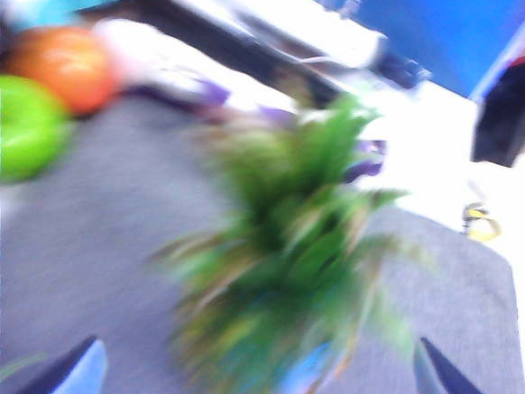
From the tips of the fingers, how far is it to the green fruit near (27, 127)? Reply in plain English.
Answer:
I estimate 28.7 cm.
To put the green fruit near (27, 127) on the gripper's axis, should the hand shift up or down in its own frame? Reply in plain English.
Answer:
It's down.
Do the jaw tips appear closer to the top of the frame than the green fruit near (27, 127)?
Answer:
No.
